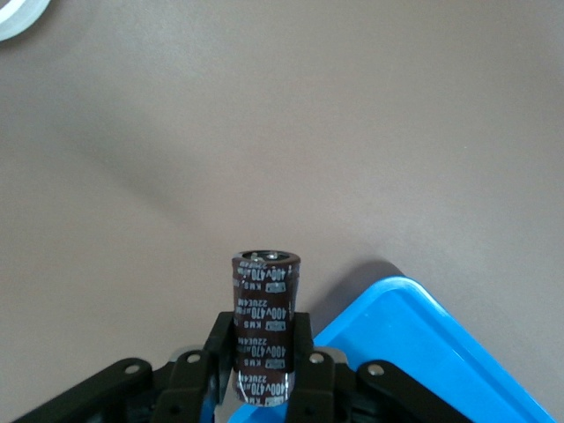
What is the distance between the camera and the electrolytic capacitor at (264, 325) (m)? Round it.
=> Roughly 0.14 metres.
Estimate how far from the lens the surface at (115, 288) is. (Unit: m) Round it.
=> Roughly 0.35 metres.
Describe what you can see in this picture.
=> A black gripper holds a dark brown cylindrical capacitor with white printing above a plain greyish-beige surface, with a bright blue plastic object behind it at the lower right and part of a white object in the top left corner.
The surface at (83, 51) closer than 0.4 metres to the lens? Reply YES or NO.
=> YES.
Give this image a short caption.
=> Capacitor held in a black gripper
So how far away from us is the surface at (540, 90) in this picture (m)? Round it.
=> Roughly 0.33 metres.
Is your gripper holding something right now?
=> Yes, it is.
